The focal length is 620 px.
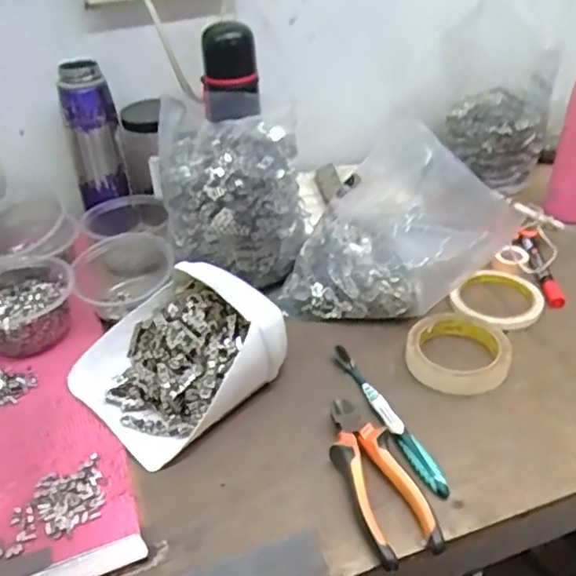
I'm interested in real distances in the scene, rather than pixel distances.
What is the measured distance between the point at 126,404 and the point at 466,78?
0.655 meters

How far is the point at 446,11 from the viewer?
1.002 metres

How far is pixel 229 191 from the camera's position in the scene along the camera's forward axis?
24.22 inches

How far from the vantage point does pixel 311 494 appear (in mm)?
502

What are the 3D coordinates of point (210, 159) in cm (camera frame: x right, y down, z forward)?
(-8.0, -13.3, 63.8)

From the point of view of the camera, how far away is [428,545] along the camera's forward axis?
1.497 feet

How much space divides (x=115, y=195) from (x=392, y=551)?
566mm

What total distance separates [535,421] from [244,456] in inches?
10.11

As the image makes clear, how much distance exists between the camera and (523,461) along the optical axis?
514mm

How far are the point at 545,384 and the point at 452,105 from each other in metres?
0.463

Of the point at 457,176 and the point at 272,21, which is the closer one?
the point at 457,176

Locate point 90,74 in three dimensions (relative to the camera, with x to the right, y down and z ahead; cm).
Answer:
(-23.9, -25.9, 74.7)

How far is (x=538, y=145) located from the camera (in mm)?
872

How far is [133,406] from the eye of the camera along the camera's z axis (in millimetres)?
564

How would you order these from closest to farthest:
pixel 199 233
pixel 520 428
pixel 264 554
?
pixel 264 554 → pixel 520 428 → pixel 199 233

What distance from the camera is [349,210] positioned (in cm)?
73.2

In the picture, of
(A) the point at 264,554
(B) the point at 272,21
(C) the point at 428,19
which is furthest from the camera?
(C) the point at 428,19

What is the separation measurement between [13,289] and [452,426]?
1.539 ft

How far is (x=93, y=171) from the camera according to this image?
34.15 inches

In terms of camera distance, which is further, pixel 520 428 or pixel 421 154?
pixel 421 154

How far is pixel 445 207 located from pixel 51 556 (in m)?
0.452

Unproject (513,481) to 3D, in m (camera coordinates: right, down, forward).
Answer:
(0.183, 0.157, 0.501)

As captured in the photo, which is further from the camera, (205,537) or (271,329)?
(271,329)
